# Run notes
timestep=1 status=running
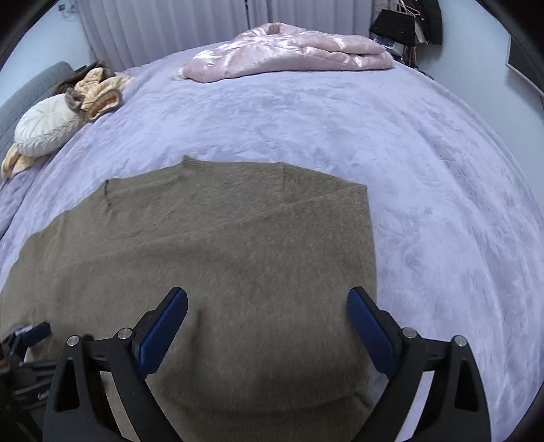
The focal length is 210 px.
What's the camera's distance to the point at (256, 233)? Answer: 157 mm
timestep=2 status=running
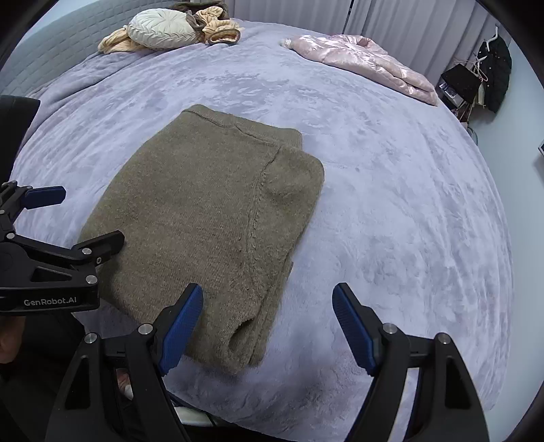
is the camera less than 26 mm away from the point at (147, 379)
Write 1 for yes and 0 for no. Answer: 0
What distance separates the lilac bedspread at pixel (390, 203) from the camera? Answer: 246 mm
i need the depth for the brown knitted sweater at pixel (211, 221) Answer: 168 mm
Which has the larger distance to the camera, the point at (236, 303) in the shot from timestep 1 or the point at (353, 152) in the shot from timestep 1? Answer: The point at (353, 152) in the shot from timestep 1
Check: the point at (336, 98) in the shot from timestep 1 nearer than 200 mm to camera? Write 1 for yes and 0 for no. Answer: 0
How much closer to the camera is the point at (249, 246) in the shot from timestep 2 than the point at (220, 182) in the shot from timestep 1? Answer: 33 mm
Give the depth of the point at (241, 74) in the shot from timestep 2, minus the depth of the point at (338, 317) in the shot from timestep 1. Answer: 280 mm
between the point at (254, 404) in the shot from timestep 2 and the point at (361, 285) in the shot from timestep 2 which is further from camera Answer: The point at (361, 285) in the shot from timestep 2
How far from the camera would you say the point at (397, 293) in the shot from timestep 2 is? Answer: 184 mm
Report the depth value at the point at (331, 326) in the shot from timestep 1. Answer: 117 mm
